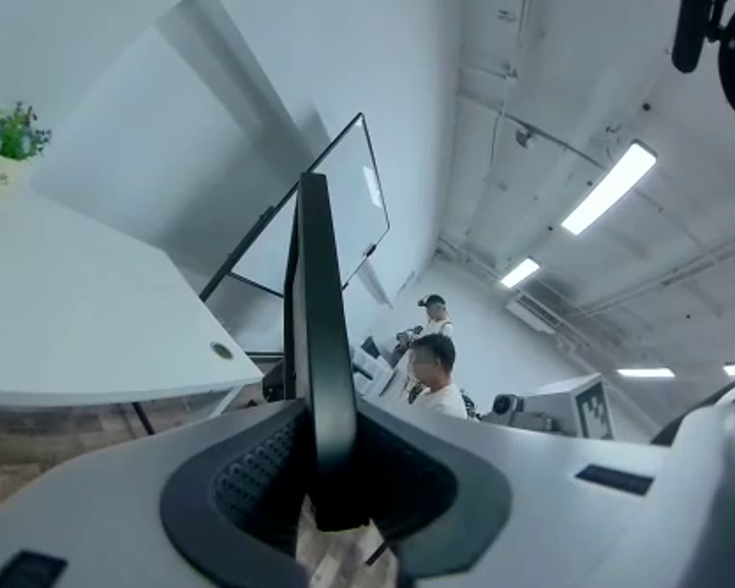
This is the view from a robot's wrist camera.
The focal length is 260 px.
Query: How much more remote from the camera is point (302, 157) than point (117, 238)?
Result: by 68.9 cm
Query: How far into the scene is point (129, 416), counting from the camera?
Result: Somewhere near 84.5 cm.
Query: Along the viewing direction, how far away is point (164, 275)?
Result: It's 64.3 cm away.
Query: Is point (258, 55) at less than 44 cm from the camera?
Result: nope
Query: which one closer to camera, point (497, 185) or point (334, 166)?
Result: Point (334, 166) is the nearer one.
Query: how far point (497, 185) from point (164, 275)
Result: 359.0 cm
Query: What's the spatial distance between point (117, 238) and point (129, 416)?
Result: It comes to 83.7 cm.
